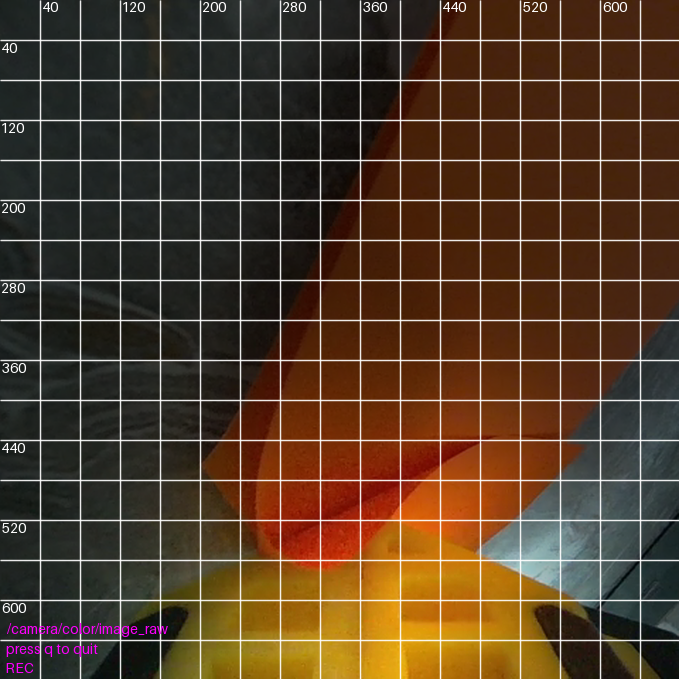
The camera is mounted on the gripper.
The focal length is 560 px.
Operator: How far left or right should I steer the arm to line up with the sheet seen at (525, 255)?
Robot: About 2.3cm right, I think.
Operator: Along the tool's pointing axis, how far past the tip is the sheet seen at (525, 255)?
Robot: The sheet seen at (525, 255): 0.5cm.
